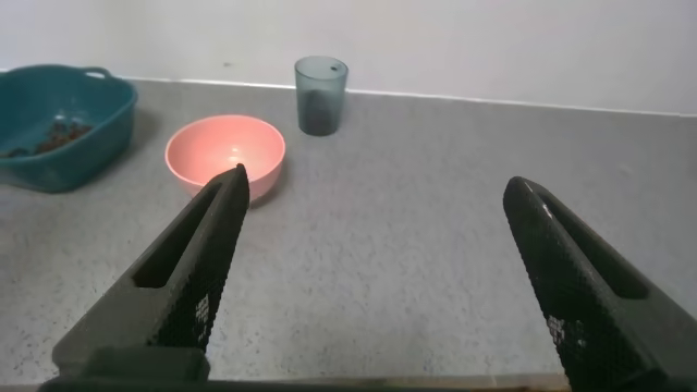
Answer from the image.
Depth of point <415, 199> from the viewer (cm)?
Its depth is about 52.2 cm.

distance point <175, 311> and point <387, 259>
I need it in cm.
roughly 38.0 cm

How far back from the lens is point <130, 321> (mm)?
67 mm.

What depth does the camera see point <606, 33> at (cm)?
Around 67.8 cm.

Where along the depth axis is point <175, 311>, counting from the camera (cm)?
I'd estimate 7.2 cm.

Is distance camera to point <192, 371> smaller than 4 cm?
no

